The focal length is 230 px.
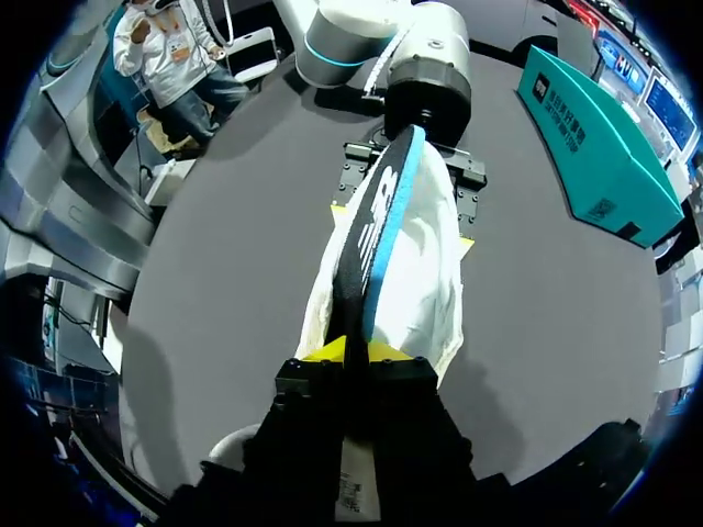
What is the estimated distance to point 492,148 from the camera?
27.5cm

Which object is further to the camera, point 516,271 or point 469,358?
point 516,271

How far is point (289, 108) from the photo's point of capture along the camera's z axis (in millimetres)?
347

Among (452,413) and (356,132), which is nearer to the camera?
(452,413)

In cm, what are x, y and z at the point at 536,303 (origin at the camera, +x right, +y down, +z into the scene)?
(19.1, 5.4, 18.8)

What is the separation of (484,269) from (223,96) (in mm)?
1383

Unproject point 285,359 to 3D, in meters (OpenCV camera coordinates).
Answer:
(-0.065, 0.098, 0.191)

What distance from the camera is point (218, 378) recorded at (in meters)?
0.184

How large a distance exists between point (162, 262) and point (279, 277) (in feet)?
0.649

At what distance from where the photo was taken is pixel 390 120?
169mm

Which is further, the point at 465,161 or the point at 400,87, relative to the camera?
the point at 465,161

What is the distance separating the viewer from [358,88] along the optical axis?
35.7cm

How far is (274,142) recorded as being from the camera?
1.011 ft

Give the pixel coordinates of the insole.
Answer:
(379, 220)

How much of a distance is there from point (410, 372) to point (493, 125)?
1.309 ft

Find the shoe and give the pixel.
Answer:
(428, 276)

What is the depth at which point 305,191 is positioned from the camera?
26.3cm

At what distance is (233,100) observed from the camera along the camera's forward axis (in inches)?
36.79

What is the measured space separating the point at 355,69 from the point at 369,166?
20.1 centimetres
